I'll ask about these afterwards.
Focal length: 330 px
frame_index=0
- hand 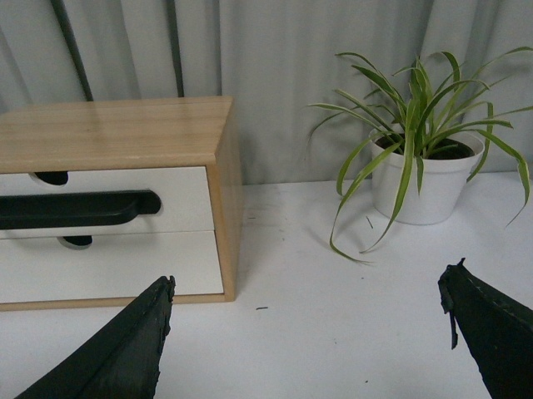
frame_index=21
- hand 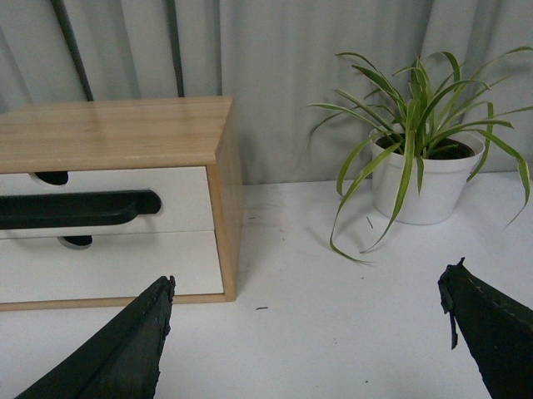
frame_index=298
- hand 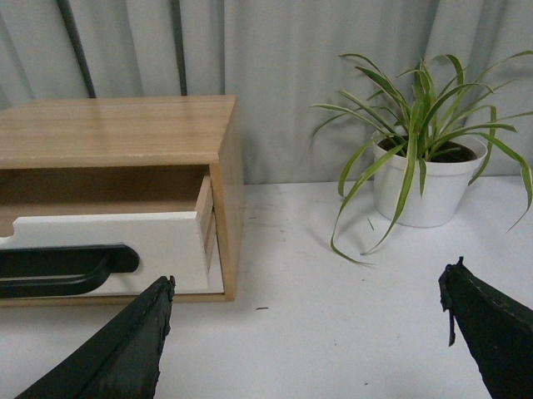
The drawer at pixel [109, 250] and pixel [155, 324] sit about 204 mm from each other.
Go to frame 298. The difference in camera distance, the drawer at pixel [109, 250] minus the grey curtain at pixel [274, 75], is -334 mm.
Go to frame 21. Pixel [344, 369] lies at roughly 359 mm from the camera.
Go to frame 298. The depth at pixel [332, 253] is 533 mm.
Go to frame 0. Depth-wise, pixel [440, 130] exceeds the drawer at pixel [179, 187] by 215 mm.
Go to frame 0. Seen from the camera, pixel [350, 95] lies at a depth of 619 mm.
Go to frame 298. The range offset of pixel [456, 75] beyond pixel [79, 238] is 321 mm.
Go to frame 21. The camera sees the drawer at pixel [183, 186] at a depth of 345 mm.
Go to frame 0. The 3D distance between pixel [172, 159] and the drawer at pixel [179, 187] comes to 31 mm.
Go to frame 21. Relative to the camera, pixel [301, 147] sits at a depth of 689 mm.
